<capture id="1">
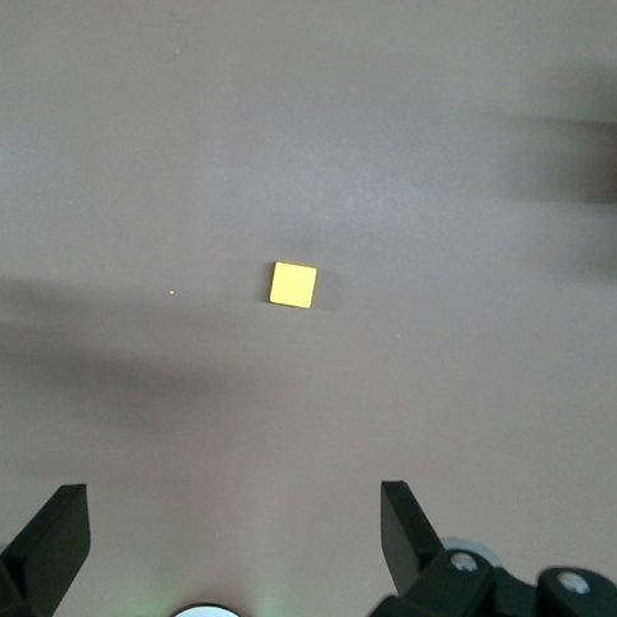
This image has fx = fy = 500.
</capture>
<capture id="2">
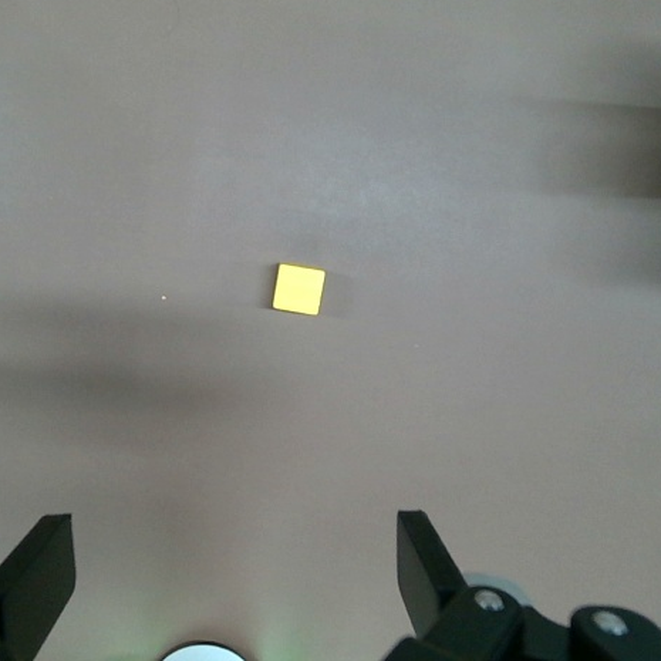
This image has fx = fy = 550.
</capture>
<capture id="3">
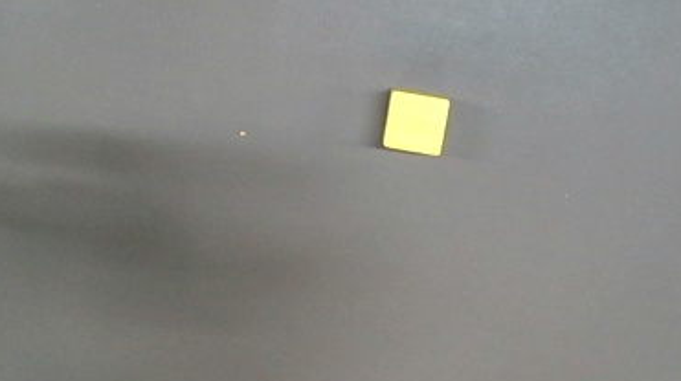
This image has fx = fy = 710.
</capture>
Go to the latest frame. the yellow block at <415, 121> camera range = 0.602 m
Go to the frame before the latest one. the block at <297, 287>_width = 0.056 m
